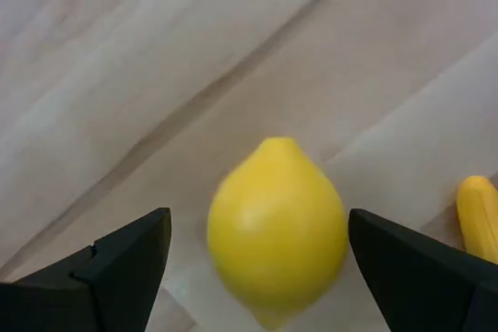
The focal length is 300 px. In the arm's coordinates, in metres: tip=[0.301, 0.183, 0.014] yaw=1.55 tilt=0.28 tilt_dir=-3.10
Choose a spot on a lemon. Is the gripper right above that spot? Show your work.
Lemon: at (277, 230)
Going straight down, the gripper lands at: (261, 221)
Error right in the image ≈ 0.003 m
Error up in the image ≈ 0.002 m
Image right, in the arm's axes = (cos(yaw), sin(yaw)) = (cos(1.55), sin(1.55)) = (0.021, 1.000)
Image up, in the arm's axes = (-sin(yaw), cos(yaw)) = (-1.000, 0.021)
Move = error right × image right + error up × image up = 0.003 × (0.021, 1.000) + 0.002 × (-1.000, 0.021) = (-0.002, 0.003) m
Goal = tip + move = (0.301, 0.183) + (-0.002, 0.003) = (0.299, 0.186) m
Length of the move = √((-0.002)² + 0.003²) = 0.004 m
Lined up (within 0.02 m)? 0.004 < 0.02, so yes
